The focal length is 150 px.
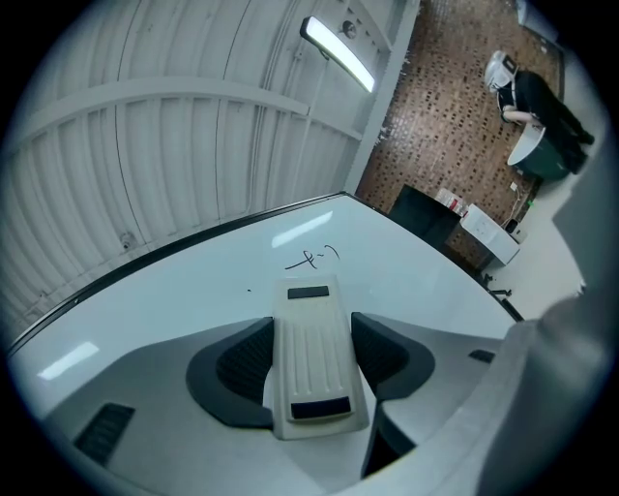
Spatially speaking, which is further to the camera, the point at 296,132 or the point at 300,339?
the point at 296,132

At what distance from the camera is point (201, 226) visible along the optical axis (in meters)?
1.093

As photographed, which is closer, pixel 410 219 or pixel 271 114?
pixel 271 114

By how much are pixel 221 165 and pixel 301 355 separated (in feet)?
4.291

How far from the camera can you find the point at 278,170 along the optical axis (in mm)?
1386

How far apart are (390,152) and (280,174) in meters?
1.535

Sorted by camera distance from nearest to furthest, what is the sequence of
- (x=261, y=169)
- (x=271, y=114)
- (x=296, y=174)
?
(x=271, y=114) < (x=261, y=169) < (x=296, y=174)

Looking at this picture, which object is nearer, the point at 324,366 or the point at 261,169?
the point at 324,366

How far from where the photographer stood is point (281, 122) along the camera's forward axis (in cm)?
107.0

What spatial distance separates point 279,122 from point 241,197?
767 mm

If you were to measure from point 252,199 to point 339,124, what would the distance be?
130.5 centimetres

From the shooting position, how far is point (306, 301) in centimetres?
10.0

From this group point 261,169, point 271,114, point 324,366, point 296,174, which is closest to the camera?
point 324,366

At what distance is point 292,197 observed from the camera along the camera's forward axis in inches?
68.04

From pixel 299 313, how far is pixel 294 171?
170.5 centimetres

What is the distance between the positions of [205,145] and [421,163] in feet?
7.637

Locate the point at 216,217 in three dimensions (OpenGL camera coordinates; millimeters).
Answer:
(-842, 273, -1165)

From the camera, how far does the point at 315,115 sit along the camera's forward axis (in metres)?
1.094

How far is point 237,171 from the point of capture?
3.536 ft

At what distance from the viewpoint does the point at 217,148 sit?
0.840m

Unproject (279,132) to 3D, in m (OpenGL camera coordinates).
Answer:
(-0.283, 1.059, -1.116)

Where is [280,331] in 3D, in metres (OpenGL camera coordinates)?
(-0.019, -0.054, -0.085)

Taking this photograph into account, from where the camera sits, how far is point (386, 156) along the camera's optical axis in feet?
5.628
